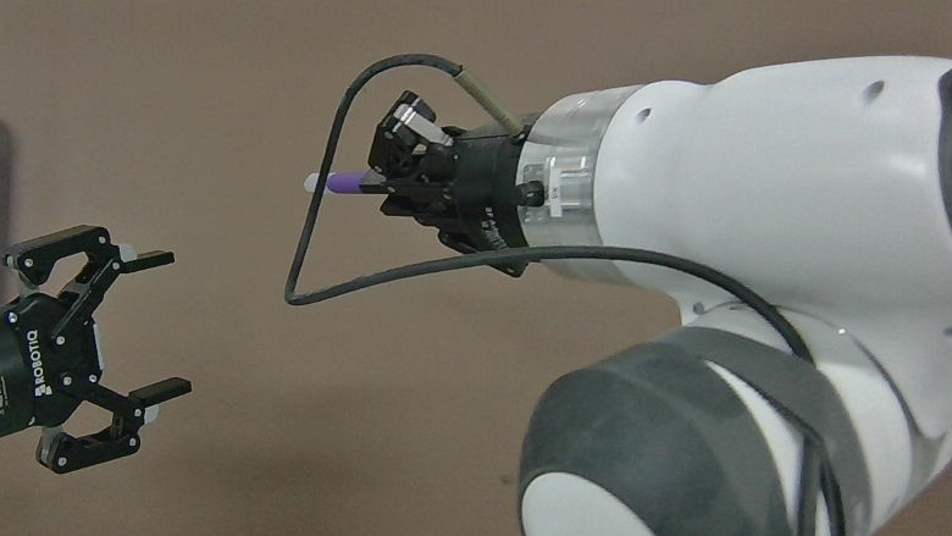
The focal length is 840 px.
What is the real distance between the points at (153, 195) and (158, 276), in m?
0.086
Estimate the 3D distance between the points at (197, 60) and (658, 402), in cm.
75.4
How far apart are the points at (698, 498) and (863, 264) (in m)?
0.090
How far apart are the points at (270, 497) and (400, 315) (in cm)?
22.7
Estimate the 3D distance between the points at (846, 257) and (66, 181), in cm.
78.4
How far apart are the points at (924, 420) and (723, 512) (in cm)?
9.9
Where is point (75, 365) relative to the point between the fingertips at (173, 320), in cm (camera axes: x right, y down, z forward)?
-4.8, 2.3, -6.1
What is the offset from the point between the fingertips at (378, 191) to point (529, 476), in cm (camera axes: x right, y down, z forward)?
4.6, 11.5, -27.1
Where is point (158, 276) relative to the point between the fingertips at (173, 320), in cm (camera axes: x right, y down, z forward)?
-8.3, -2.0, 29.2
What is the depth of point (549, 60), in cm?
92.4
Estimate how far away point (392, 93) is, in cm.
91.0
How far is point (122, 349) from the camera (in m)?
0.859
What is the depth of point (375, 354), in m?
0.862
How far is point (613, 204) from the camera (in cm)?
33.2
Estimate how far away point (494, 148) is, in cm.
40.6
